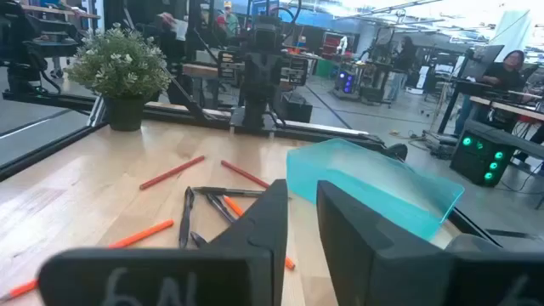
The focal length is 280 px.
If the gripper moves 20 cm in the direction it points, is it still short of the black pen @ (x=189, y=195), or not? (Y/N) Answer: Y.
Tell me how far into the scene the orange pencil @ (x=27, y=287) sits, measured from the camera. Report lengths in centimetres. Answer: 3.4 cm.
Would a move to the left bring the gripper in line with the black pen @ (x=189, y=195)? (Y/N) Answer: Y.
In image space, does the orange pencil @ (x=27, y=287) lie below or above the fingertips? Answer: Below.
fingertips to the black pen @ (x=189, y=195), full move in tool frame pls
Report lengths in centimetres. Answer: Left by 13.8 cm, down by 15.8 cm, forward by 28.0 cm.
